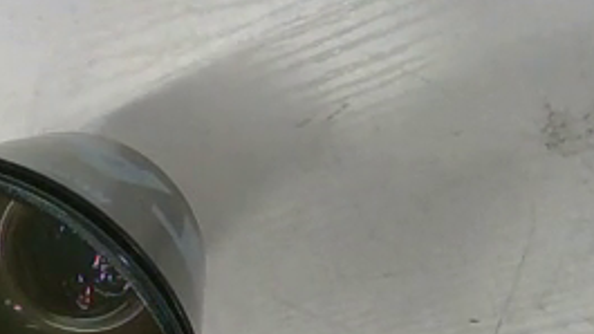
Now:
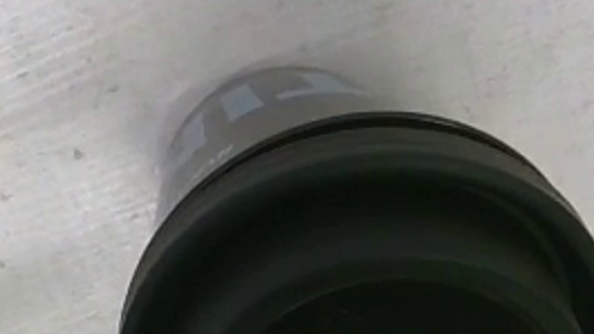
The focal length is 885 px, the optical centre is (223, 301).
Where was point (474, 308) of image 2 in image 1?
out of view
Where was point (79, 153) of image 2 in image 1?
out of view
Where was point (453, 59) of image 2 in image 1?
out of view
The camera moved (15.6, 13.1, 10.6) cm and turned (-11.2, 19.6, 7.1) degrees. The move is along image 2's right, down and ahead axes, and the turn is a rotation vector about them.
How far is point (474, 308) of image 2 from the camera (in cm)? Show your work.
In image 1: out of view, so can't triangulate
Depth by eye ≈ 13.5 cm
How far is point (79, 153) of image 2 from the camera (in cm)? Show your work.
In image 1: out of view, so can't triangulate
Depth by eye ≈ 23.9 cm
